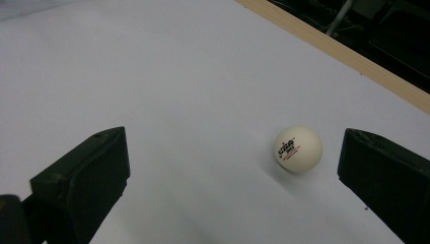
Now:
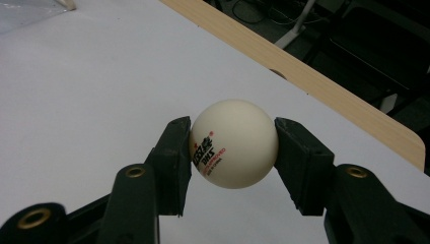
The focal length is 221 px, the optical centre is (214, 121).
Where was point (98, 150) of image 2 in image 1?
[155, 107]
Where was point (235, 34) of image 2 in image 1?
[281, 19]
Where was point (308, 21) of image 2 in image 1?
[341, 28]
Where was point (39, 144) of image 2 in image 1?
[100, 97]
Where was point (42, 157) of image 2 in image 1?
[103, 107]
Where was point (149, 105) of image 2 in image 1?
[202, 72]
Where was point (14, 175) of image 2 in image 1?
[79, 121]
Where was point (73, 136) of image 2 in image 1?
[131, 93]
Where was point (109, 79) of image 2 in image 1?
[163, 47]
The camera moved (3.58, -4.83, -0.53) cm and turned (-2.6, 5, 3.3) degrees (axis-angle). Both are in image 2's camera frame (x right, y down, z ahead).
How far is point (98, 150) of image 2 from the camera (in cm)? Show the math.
In image 1: (155, 107)
Lens distortion: small
Corrected for the turn = (155, 107) rotated by (2.6, -5, -3.3) degrees = (133, 100)
Shift in y = 100 - 150 = -50 px
Pixels from centre = 100 - 121 = -21 px
Depth = (focal length * move down - pixels from centre * move ahead) / shift = (221 * (-4.83) - (-21) * (-0.53)) / (-50) = (-1067.43 - 11.13) / (-50) = -1078.56 / (-50) = 21.6 cm
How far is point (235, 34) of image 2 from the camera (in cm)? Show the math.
In image 1: (281, 19)
Lens distortion: small
Corrected for the turn = (281, 19) rotated by (2.6, -5, -3.3) degrees = (255, 6)
Shift in y = 6 - 34 = -28 px
Pixels from centre = 6 - 121 = -115 px
Depth = (focal length * move down - pixels from centre * move ahead) / shift = (221 * (-4.83) - (-115) * (-0.53)) / (-28) = (-1067.43 - 60.95) / (-28) = -1128.38 / (-28) = 40.3 cm
